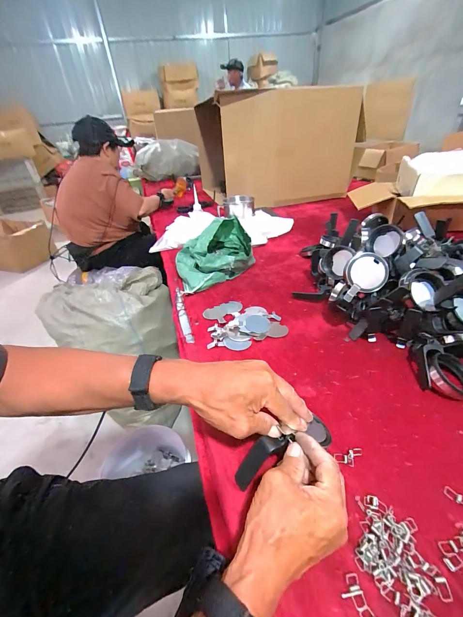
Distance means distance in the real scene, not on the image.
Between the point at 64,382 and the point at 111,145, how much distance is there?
1.663 metres

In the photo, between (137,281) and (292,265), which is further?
(137,281)

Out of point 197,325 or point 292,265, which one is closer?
point 197,325

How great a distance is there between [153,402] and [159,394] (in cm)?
1.9

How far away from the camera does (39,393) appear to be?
32.7 cm

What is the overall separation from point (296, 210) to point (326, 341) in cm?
98.2

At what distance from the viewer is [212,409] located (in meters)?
0.304

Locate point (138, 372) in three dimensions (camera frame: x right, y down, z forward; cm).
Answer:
(-11.0, 7.6, 32.5)

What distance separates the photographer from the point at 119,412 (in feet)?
3.541

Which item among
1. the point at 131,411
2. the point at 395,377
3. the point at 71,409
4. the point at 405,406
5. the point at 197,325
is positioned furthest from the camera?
the point at 131,411

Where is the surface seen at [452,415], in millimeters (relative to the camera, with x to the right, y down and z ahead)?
(323, 156, 401)

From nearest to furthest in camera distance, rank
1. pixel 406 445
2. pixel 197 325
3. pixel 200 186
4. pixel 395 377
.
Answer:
pixel 406 445
pixel 395 377
pixel 197 325
pixel 200 186

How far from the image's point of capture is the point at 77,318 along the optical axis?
3.313 feet

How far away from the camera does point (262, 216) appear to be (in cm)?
116.7

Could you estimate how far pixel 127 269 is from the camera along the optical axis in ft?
3.861

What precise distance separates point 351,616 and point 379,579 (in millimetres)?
42

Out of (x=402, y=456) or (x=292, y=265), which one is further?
(x=292, y=265)

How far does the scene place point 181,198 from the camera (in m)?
1.678

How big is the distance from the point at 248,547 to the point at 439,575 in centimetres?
19.4

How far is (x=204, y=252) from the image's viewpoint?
2.508ft

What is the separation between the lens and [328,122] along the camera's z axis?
1361mm

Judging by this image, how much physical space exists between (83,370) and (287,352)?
0.350m

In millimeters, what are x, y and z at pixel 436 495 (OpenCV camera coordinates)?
(239, 219, 320)
